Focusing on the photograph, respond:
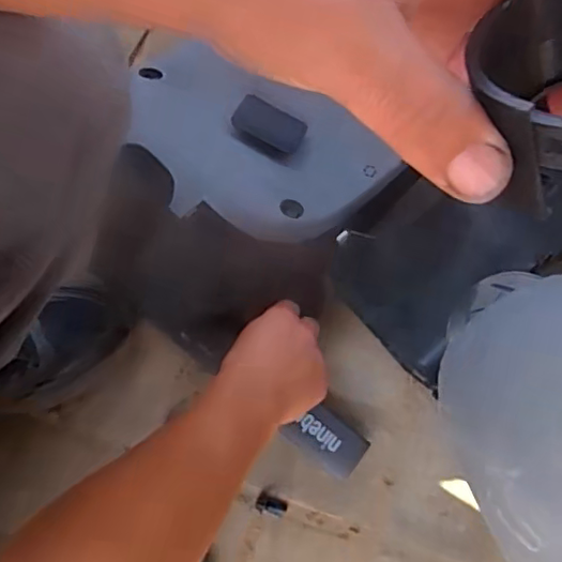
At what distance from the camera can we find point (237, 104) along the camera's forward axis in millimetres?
576

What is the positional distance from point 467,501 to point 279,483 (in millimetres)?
165

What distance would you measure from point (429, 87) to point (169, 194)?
39.6 cm

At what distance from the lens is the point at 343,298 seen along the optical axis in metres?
0.600

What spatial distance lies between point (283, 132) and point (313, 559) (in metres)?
0.373

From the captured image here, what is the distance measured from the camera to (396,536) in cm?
56.9

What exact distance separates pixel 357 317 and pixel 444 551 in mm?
212

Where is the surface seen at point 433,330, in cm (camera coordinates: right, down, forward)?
(14.1, 4.5, 59.1)

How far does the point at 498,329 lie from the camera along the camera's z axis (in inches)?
12.63

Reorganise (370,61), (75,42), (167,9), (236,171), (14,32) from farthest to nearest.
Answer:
(236,171), (75,42), (14,32), (167,9), (370,61)

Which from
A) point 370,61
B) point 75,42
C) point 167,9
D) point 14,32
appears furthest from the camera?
point 75,42

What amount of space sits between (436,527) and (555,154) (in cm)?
49.1

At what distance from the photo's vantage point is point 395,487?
580 mm

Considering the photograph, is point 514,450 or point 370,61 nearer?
point 370,61

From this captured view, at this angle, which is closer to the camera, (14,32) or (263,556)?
(14,32)

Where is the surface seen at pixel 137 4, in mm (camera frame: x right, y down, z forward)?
(-43, -84, 192)

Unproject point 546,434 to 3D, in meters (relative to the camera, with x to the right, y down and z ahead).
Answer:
(0.113, 0.065, 0.272)

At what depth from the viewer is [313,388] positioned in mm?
493

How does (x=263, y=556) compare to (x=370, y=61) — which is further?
(x=263, y=556)

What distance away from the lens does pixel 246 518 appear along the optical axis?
58.5cm

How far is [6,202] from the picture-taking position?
297 mm

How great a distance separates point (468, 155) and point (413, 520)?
0.483m

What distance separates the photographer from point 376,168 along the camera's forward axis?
0.591 metres
